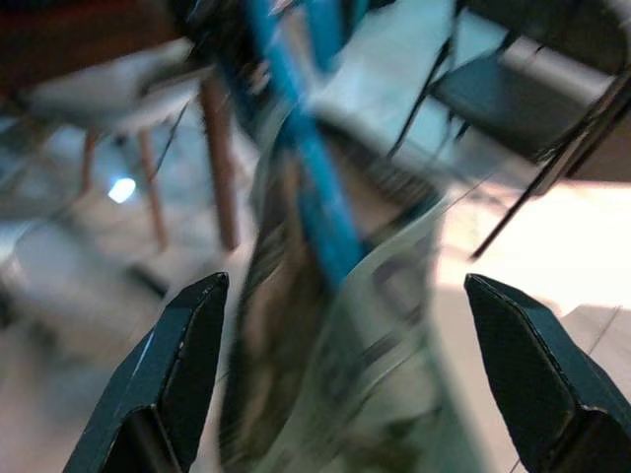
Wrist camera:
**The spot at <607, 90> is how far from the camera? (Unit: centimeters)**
85.3 cm

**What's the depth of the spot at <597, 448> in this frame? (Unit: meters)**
0.069 m

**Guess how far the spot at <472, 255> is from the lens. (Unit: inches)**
42.6 in

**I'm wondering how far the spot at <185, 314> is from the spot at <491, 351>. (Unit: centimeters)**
7.5 cm

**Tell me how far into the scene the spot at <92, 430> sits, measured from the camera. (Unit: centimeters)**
6.5 cm

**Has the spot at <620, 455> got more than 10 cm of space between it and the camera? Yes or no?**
No

